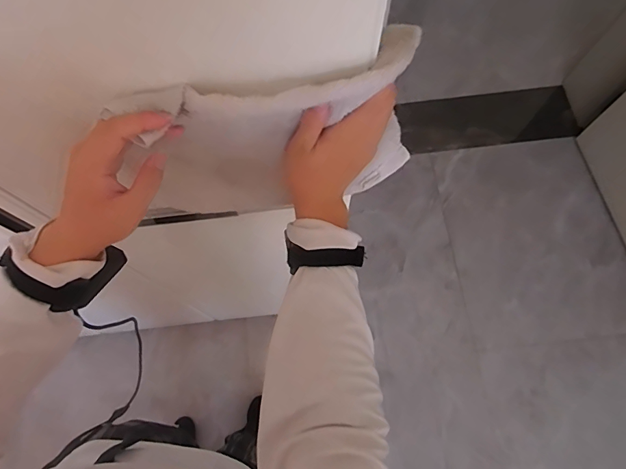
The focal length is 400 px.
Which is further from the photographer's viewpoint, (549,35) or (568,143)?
(549,35)

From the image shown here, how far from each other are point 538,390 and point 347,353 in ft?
4.54

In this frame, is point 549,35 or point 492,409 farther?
point 549,35

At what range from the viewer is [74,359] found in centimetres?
144.3

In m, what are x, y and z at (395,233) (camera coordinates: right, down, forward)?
(0.311, -0.002, 1.554)

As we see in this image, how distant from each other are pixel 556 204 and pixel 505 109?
0.55m

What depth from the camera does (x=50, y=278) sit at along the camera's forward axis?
0.33 metres

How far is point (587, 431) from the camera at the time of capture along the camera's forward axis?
5.017ft

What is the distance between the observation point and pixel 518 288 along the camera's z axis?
1531mm

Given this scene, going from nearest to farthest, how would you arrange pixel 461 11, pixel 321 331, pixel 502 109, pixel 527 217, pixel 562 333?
pixel 321 331 < pixel 562 333 < pixel 527 217 < pixel 502 109 < pixel 461 11

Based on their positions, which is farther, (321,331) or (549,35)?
(549,35)

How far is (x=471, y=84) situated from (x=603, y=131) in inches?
22.63

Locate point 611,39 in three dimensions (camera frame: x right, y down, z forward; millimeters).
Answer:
(1141, -745, 1621)

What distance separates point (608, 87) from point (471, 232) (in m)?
0.76

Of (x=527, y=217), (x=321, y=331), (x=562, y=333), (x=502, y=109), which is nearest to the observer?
(x=321, y=331)

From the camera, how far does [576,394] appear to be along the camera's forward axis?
138.3 cm

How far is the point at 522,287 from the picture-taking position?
1.53m

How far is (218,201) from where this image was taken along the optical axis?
1.541ft

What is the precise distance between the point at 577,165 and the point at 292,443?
1.82 meters

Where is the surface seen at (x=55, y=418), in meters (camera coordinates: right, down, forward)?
(-0.933, 0.666, 1.399)

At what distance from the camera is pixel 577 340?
4.626 feet

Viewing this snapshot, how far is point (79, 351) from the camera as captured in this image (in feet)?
4.76

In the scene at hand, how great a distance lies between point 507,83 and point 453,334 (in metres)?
1.32
